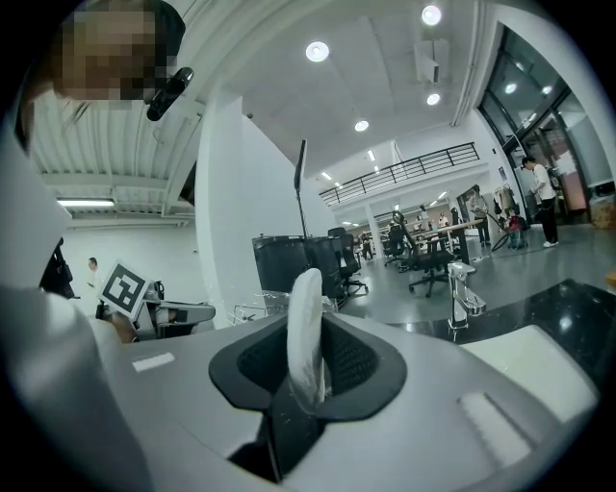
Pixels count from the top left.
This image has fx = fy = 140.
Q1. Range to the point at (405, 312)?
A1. Approximately 132.6 cm

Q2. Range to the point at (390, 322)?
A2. Approximately 125.2 cm

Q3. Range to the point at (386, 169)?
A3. Approximately 550.1 cm

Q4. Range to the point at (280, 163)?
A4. Approximately 273.1 cm

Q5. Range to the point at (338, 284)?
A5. Approximately 201.3 cm

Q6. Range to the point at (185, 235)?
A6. Approximately 328.9 cm

